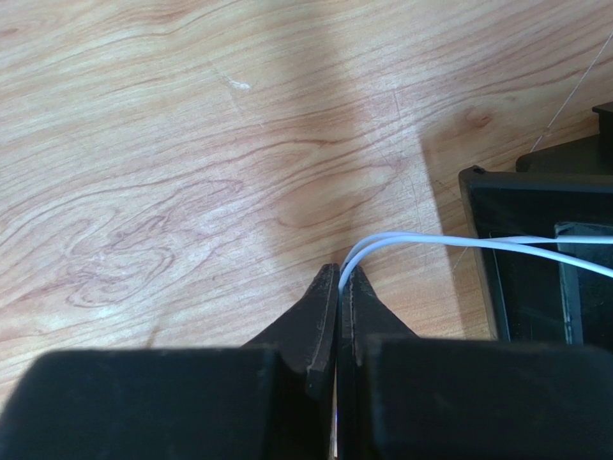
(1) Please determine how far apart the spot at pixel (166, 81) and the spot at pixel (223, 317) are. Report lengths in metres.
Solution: 0.087 metres.
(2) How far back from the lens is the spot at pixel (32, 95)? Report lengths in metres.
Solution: 0.132 metres.
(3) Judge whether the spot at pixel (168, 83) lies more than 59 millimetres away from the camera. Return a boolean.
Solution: True
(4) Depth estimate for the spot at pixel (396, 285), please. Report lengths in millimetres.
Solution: 155 millimetres.
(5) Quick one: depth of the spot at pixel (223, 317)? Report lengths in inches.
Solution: 6.4 inches.
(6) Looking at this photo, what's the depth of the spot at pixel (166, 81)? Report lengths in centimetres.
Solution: 12.9 centimetres.
